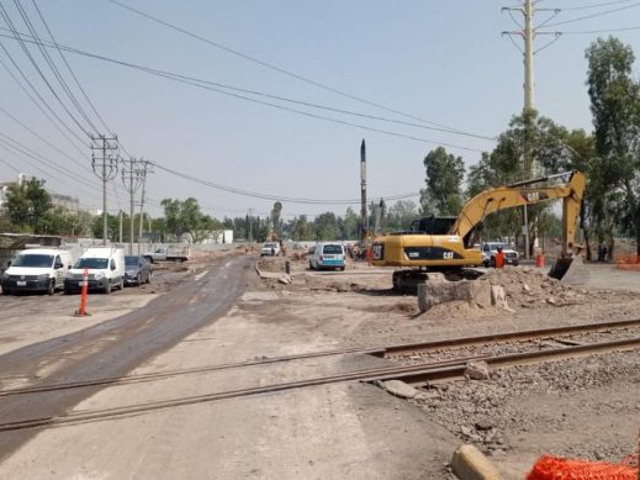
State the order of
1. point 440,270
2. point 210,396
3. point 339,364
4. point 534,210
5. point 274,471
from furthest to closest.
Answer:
point 534,210 > point 440,270 > point 339,364 > point 210,396 > point 274,471

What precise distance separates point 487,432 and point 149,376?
5274mm

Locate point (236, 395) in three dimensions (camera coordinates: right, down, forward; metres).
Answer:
(-1.13, 2.09, 8.32)

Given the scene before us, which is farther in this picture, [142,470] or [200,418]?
[200,418]

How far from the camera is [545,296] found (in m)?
19.7

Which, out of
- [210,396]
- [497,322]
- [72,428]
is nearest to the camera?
[72,428]

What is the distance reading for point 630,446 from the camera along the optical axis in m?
6.01

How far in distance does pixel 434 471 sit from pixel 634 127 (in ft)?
172

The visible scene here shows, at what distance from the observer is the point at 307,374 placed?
381 inches

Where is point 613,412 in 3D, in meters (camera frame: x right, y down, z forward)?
(3.48, 2.05, 7.37)

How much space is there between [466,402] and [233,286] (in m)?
25.1

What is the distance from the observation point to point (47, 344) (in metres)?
13.1

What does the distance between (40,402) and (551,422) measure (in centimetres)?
632

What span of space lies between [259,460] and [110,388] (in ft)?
12.8

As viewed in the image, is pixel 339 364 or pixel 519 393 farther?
pixel 339 364

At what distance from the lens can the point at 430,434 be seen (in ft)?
21.4

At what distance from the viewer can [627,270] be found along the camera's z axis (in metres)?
41.0

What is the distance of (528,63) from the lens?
6390 cm

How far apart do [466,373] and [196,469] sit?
16.7ft

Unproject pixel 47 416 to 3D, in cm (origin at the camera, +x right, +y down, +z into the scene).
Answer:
(-323, 209, 731)

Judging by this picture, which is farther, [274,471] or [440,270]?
[440,270]

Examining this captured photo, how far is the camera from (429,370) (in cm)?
933

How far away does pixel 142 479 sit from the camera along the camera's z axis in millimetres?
5302
